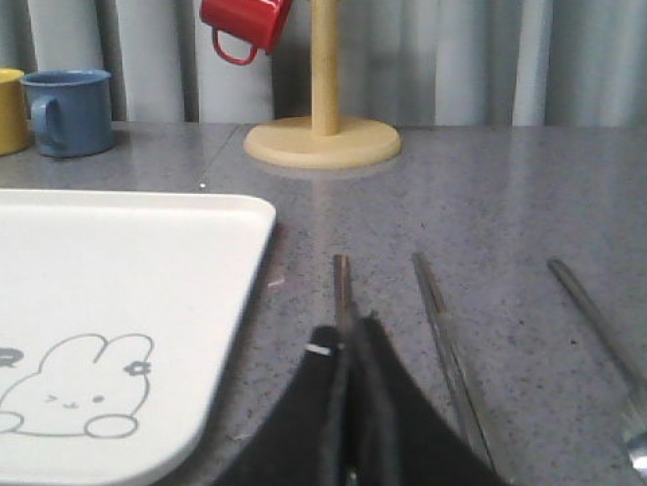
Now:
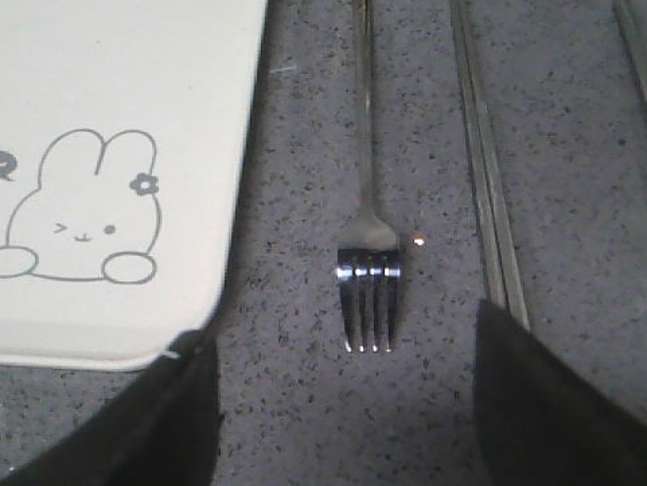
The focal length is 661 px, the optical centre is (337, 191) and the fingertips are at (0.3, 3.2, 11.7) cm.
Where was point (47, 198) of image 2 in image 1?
[45, 378]
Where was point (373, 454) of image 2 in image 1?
out of view
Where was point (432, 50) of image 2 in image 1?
[400, 288]
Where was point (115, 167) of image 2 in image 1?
[113, 357]
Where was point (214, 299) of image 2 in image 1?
[191, 444]
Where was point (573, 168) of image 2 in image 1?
[534, 358]
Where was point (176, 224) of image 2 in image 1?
[163, 394]
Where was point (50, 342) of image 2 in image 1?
[18, 482]
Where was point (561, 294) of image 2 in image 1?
[538, 446]
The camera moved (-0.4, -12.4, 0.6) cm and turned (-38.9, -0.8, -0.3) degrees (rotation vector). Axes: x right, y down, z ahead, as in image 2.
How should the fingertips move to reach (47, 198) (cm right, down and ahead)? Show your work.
Match in image 1: (45, 378)
Lens distortion: small
Without the rotation = (45, 378) rotated by (38.9, 0.8, 0.3) degrees = (43, -92)
Parallax in y = -92 - 198 = -290 px
Pixels from centre = -92 - 191 = -283 px
Depth = (focal length * move down - pixels from centre * move ahead) / parallax = (661 * (-12.4) - (-283) * 0.6) / (-290) = (-8196.4 - (-169.8)) / (-290) = -8026.6 / (-290) = 27.7 cm
Right of the camera: about -12.0 cm
Down from the camera: about 0.3 cm
From the fingertips = (right, down, depth) - fingertips = (-12.0, 0.3, 27.7) - (0.3, 3.2, 11.7) = (-12.3, -2.9, 16.0) cm
Is that point where the fingertips would close? no
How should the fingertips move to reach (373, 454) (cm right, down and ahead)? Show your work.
Match in image 1: out of view, so can't triangulate
Depth: about 22.5 cm
Right of the camera = (x - centre x) * depth / focal length = (373 - 337) * 22.5 / 661 = 1.2 cm
Down from the camera = (y - centre y) * depth / focal length = (454 - 191) * 22.5 / 661 = 9.0 cm
From the fingertips = (right, down, depth) - fingertips = (1.2, 9.0, 22.5) - (0.3, 3.2, 11.7) = (0.9, 5.8, 10.8) cm
Is that point where the fingertips would close? no
